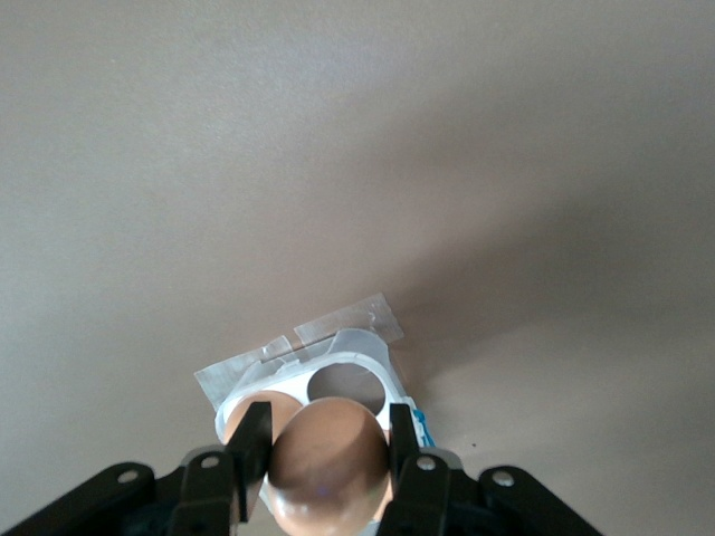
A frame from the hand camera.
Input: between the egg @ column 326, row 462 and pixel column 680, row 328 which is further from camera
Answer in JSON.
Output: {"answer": "pixel column 680, row 328"}
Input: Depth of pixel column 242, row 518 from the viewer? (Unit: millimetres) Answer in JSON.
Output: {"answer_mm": 123}
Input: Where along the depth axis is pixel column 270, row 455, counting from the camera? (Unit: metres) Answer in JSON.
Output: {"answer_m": 0.150}
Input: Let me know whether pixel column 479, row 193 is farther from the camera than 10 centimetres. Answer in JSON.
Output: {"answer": true}
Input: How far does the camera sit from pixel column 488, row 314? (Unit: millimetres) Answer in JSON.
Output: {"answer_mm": 242}
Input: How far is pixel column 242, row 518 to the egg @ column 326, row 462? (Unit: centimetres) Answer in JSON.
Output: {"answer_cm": 2.9}
